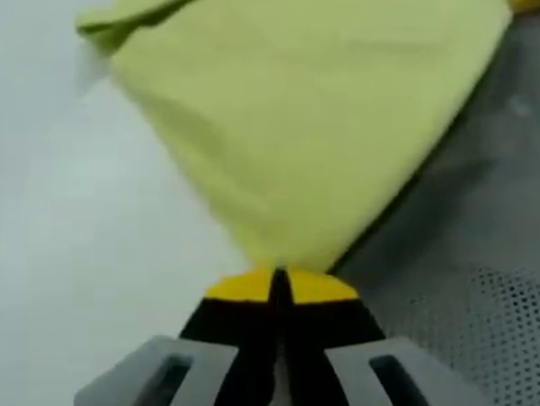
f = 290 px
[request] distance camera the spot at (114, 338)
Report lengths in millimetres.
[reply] It's roughly 120 millimetres from the lens.
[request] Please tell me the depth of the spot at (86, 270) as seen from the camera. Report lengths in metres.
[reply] Around 0.120 metres.
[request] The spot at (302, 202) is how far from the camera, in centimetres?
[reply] Its depth is about 12.9 centimetres.
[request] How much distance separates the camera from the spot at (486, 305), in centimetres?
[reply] Maybe 14.7 centimetres.
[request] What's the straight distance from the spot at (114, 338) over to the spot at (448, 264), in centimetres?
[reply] Around 18.8 centimetres, point to point.
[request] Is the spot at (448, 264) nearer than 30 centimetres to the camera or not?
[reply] Yes
